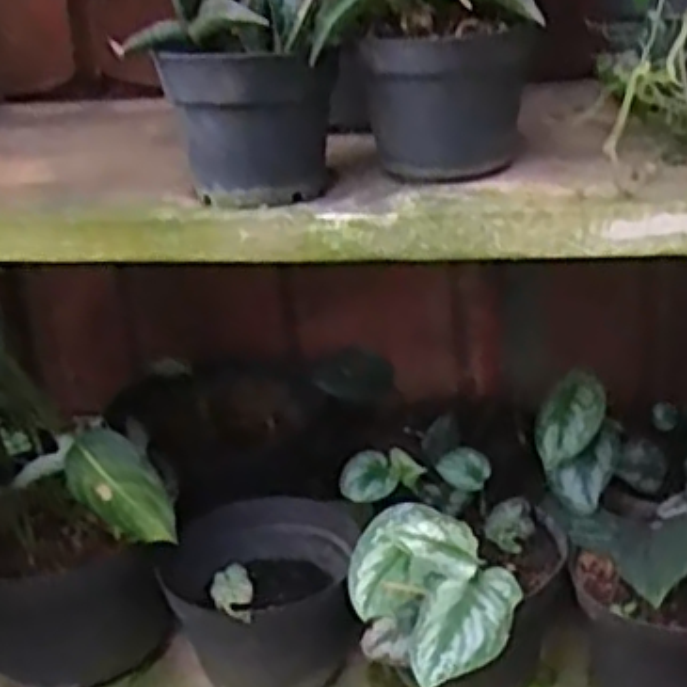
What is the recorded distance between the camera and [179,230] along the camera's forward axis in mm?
720

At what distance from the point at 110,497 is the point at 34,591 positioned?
9.25 inches

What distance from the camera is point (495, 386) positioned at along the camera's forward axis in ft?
4.276

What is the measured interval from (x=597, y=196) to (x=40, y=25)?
804 mm

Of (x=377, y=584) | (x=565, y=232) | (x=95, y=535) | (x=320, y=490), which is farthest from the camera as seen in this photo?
(x=320, y=490)

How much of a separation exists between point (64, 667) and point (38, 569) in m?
0.115

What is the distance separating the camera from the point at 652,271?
47.12 inches

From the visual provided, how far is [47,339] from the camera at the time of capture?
52.79 inches

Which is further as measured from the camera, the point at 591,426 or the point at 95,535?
the point at 95,535

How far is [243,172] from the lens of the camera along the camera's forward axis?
736 mm

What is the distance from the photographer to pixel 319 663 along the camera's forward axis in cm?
93.8

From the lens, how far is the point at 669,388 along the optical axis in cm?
121.1

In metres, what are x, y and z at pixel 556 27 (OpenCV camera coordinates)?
(0.210, -0.312, 1.057)

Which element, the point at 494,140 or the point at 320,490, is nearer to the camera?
the point at 494,140

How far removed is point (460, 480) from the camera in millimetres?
894

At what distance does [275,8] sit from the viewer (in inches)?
26.80

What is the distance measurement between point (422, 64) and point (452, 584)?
35.0 centimetres

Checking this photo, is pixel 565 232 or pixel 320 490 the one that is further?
pixel 320 490

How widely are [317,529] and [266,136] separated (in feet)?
1.582

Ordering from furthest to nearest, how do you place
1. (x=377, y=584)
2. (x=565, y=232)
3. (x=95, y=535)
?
1. (x=95, y=535)
2. (x=377, y=584)
3. (x=565, y=232)

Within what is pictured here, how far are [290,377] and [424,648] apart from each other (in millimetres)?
591

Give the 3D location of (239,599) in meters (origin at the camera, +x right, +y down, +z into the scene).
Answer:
(-0.082, 0.204, 0.857)

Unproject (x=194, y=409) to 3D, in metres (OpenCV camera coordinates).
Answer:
(-0.166, 0.074, 1.218)
